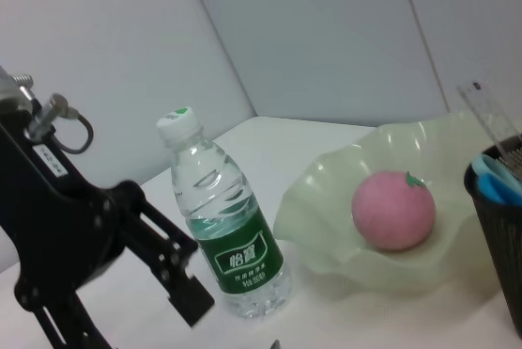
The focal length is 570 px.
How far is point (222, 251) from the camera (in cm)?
43.6
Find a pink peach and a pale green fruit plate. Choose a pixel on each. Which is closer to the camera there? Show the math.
Pink peach: pixel (392, 209), depth ≈ 43.8 cm
Pale green fruit plate: pixel (334, 185), depth ≈ 53.0 cm
Compare the depths: 43.8 < 53.0
Closer: pink peach
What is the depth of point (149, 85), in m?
0.885
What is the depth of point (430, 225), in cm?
44.7
